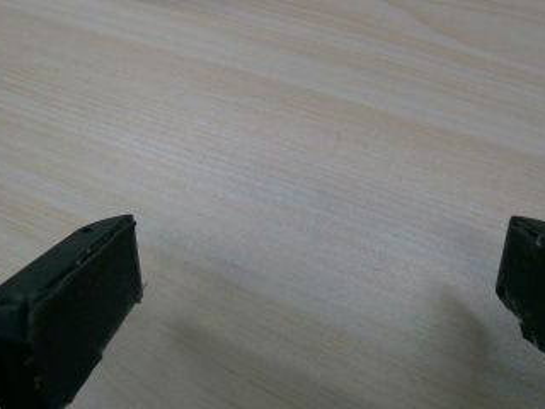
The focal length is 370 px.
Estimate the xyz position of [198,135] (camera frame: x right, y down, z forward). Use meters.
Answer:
(-0.028, -0.026, 0.142)

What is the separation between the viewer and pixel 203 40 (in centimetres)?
16.9

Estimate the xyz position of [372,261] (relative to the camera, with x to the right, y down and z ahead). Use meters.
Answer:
(0.031, 0.018, 0.113)

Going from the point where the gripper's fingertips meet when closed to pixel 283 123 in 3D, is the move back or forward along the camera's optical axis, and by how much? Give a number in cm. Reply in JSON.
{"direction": "forward", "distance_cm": 3.0}

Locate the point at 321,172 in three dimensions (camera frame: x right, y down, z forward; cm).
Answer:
(1.7, -1.1, 13.0)

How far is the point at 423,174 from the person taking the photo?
0.417 ft

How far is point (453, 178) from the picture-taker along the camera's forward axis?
12.6cm

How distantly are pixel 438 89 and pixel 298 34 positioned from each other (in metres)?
0.07

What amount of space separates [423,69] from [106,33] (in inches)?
5.70

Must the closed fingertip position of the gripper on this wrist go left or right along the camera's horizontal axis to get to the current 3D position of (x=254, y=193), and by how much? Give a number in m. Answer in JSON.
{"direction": "left", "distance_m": 0.019}

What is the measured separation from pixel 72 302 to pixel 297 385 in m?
0.06

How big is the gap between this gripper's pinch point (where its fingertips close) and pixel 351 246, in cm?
1.5

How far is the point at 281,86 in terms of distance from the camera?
152 millimetres

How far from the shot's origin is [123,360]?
4.11 inches

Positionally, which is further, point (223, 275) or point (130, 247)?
point (223, 275)

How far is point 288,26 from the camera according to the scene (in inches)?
6.69

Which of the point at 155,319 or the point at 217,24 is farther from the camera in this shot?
the point at 217,24

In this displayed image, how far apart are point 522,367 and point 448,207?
0.164ft

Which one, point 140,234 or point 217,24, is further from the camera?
point 217,24

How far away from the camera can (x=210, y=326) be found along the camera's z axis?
107 millimetres

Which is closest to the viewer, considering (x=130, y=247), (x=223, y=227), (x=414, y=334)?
(x=130, y=247)

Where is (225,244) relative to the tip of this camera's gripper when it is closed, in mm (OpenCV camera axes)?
(-28, 6, 7)

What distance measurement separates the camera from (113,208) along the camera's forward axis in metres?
0.13

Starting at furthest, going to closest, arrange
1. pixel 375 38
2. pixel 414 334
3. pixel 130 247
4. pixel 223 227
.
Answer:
1. pixel 375 38
2. pixel 223 227
3. pixel 414 334
4. pixel 130 247

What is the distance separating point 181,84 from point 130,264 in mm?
98

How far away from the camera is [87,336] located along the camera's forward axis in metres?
0.07

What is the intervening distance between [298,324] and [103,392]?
0.183 ft
